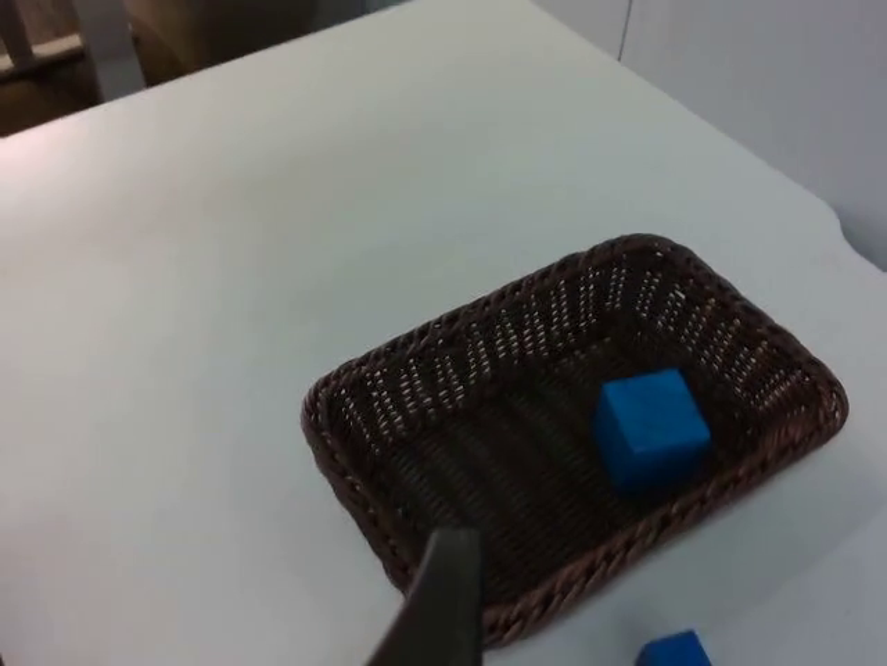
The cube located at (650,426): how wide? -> To grasp the cube located at (650,426), the gripper must open about 0.068 meters.
